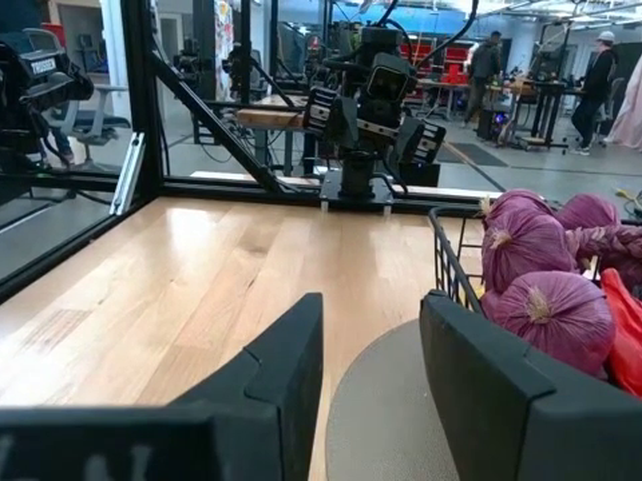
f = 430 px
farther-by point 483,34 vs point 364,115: 4700 millimeters
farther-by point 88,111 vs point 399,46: 2015 millimeters
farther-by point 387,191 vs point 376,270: 256 millimeters
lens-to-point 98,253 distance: 547 millimeters
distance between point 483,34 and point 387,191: 5480 millimeters
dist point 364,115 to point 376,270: 219 millimeters
